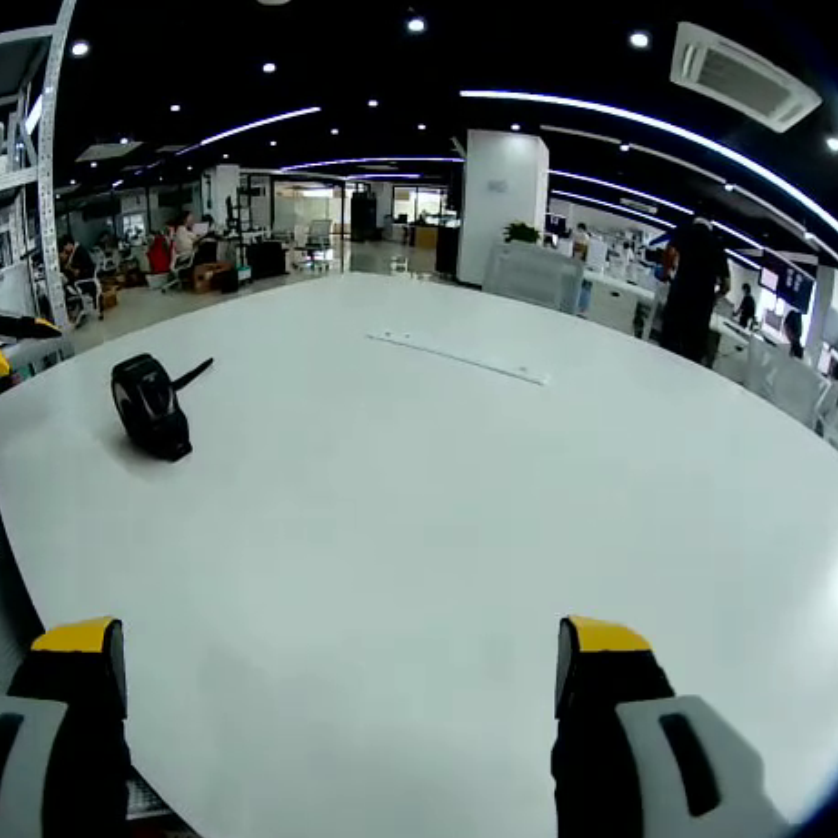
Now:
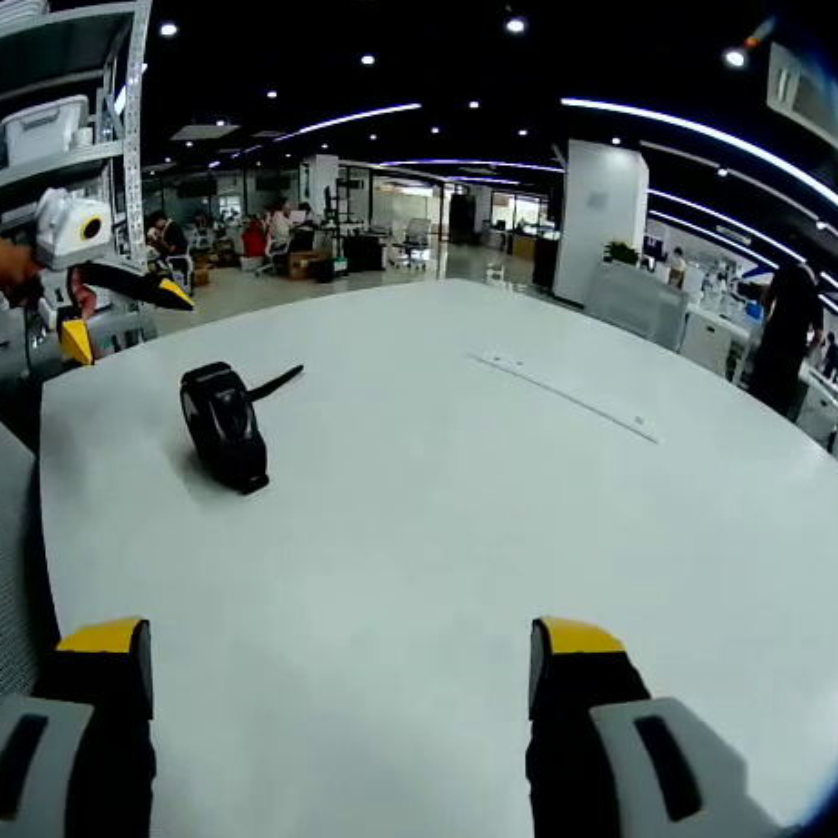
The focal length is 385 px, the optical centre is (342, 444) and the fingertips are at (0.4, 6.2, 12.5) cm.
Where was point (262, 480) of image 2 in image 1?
[187, 447]
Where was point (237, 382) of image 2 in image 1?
[159, 369]
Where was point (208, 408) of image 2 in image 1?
[137, 391]
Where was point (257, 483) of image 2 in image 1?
[183, 450]
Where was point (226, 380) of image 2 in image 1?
[150, 366]
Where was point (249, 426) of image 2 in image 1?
[172, 402]
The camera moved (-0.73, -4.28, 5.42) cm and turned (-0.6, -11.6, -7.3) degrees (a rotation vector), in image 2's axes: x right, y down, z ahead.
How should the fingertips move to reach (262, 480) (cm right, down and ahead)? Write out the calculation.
In image 1: (187, 447)
Lens distortion: small
Corrected for the turn = (187, 447) rotated by (0.6, 11.6, 7.3) degrees = (273, 429)
Shift in y = 429 - 480 = -51 px
Pixels from centre = 429 - 444 = -15 px
Depth = (focal length * move down - pixels from centre * move ahead) / shift = (385 * (-4.28) - (-15) * 5.42) / (-51) = (-1647.8 - (-81.3)) / (-51) = -1566.5 / (-51) = 30.7 cm
Right of the camera = (x - centre x) * depth / focal length = (262 - 342) * 30.7 / 385 = -6.4 cm
Down from the camera = (y - centre y) * depth / focal length = (480 - 444) * 30.7 / 385 = 2.9 cm
From the fingertips = (right, down, depth) - fingertips = (-6.4, 2.9, 30.7) - (0.4, 6.2, 12.5) = (-6.8, -3.3, 18.2) cm
Would closing now pinch that exact spot? no
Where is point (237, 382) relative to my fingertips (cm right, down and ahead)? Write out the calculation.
In image 1: (159, 369)
Lens distortion: too large to triangulate
Estimated depth: about 29.1 cm
Right of the camera: about -8.2 cm
Down from the camera: about -4.9 cm
From the fingertips = (right, down, depth) - fingertips = (-8.2, -4.9, 29.1) - (0.4, 6.2, 12.5) = (-8.6, -11.1, 16.6) cm
Would closing now pinch that exact spot? no
